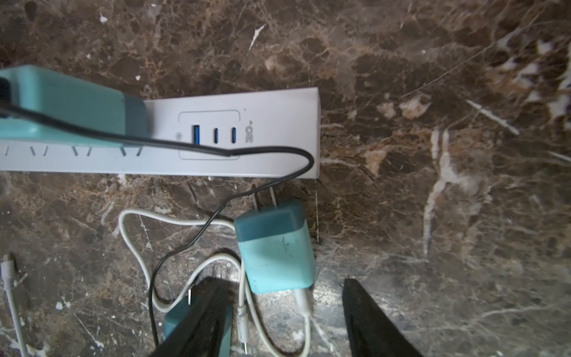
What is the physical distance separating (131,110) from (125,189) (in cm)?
9.4

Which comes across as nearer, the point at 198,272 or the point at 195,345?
the point at 195,345

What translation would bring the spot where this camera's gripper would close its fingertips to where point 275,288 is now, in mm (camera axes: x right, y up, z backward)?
(-6, -11, -23)

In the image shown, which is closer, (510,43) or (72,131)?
(72,131)

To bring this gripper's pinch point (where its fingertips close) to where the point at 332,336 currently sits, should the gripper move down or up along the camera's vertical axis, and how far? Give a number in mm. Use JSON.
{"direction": "down", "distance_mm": 51}

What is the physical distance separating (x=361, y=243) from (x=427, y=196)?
47 millimetres

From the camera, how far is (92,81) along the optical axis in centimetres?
17.0

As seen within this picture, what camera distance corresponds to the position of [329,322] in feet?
0.450

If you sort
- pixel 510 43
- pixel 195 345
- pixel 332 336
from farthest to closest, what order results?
pixel 332 336
pixel 510 43
pixel 195 345

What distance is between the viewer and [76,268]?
187 mm

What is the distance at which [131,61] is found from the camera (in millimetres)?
160

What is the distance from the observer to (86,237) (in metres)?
0.182

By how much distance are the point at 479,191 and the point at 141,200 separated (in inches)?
9.32

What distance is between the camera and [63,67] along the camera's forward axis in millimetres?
176

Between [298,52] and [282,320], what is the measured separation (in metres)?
0.174

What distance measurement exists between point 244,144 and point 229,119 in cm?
1.6

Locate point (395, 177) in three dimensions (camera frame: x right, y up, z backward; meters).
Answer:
(0.068, 0.000, -0.122)

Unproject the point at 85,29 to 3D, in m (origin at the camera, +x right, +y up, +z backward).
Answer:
(-0.169, 0.117, -0.168)

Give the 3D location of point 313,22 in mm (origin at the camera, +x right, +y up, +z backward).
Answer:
(19, 92, -128)

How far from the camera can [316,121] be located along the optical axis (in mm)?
100

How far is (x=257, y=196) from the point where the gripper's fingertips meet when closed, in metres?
0.059

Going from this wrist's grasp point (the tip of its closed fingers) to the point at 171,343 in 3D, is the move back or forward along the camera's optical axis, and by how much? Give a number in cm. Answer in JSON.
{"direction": "back", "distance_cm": 3.5}

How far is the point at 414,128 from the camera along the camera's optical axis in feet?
0.388

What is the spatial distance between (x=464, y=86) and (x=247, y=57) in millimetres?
133

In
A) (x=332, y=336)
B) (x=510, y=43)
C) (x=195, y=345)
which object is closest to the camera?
(x=195, y=345)

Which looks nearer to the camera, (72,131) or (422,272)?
(72,131)

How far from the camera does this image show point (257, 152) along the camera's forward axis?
10.7cm
